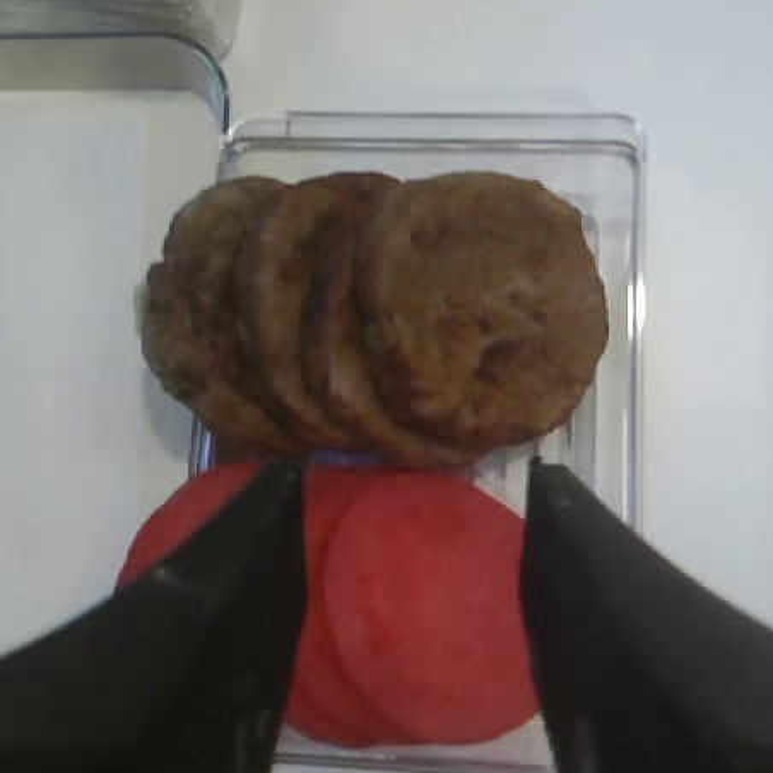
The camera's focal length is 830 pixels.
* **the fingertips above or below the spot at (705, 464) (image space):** below
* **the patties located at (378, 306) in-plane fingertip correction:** 9 mm to the left; 2 mm up
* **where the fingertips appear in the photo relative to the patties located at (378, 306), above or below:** below
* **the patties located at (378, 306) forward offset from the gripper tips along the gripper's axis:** 122 mm
